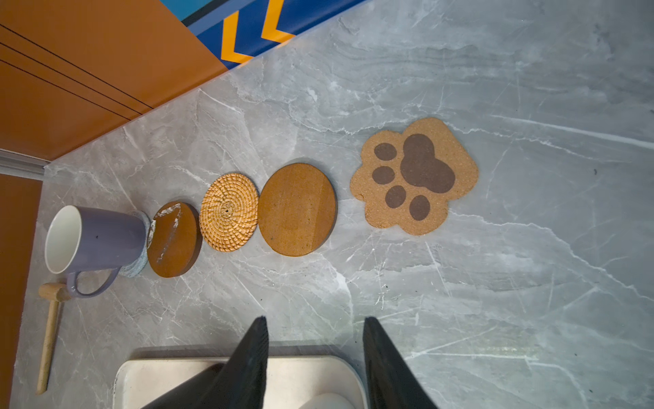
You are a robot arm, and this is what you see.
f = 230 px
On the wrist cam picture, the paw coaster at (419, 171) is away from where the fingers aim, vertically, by 4 mm up.
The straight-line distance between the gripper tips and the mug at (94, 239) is 383 mm.
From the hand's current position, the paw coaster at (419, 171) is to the right.
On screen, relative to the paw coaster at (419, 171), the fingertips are lower.
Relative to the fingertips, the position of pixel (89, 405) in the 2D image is lower.
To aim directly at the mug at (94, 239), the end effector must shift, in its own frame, down.
